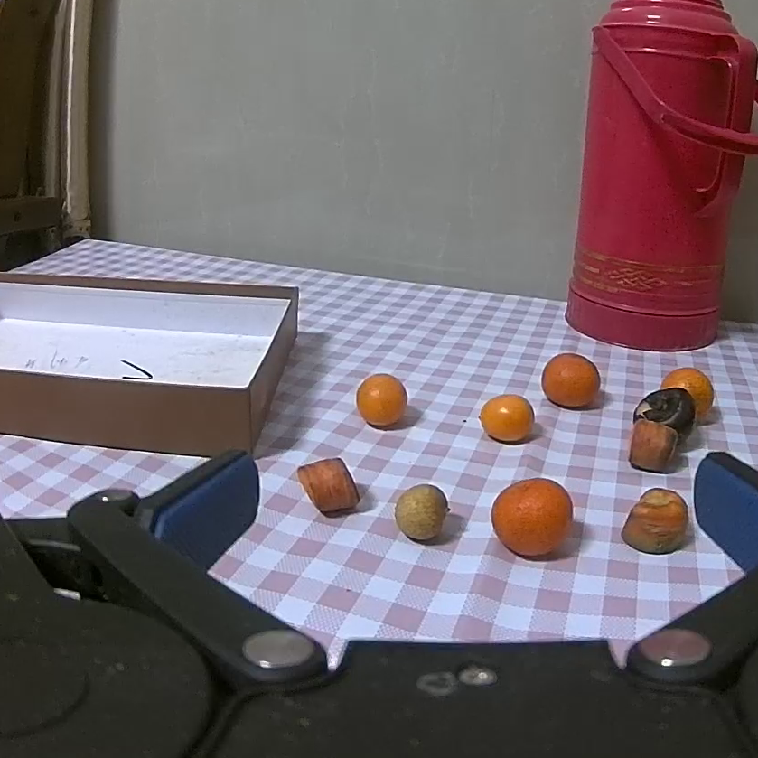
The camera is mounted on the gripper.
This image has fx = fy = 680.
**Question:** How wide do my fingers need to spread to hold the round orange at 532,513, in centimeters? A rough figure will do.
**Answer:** About 4 centimeters, judging by the image.

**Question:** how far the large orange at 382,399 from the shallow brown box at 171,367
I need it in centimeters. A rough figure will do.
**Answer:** About 19 centimeters.

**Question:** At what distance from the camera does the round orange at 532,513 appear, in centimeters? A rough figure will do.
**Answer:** About 30 centimeters from the camera.

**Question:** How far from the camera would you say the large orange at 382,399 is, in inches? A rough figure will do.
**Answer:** Close to 17 inches.

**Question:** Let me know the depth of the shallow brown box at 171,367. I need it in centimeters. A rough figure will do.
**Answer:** 48 centimeters from the camera.

